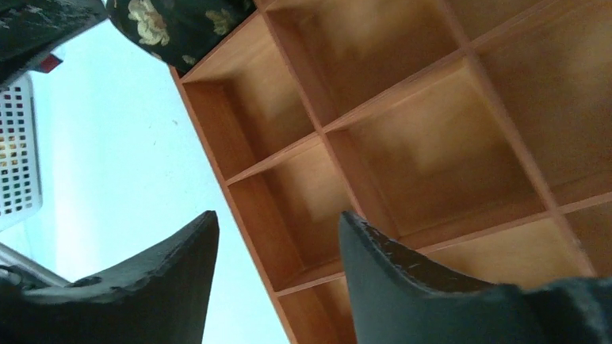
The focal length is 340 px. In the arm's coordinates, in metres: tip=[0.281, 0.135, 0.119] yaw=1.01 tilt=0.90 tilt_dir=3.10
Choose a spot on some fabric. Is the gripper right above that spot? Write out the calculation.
Fabric: at (176, 18)
Where the gripper would land: (361, 182)
Gap right in the image ≈ -0.093 m
Gap up in the image ≈ 0.107 m
Image right, in the arm's axes = (cos(yaw), sin(yaw)) = (cos(1.01), sin(1.01)) = (0.532, 0.847)
Image up, in the arm's axes = (-sin(yaw), cos(yaw)) = (-0.847, 0.532)
Move = gap right × image right + gap up × image up = -0.093 × (0.532, 0.847) + 0.107 × (-0.847, 0.532) = (-0.140, -0.022) m
Goal = tip + move = (0.281, 0.135) + (-0.140, -0.022) = (0.141, 0.113) m
Distance to move = √((-0.140)² + (-0.022)²) = 0.142 m
Lined up (within 0.02 m)? 0.142 ≥ 0.02, so no
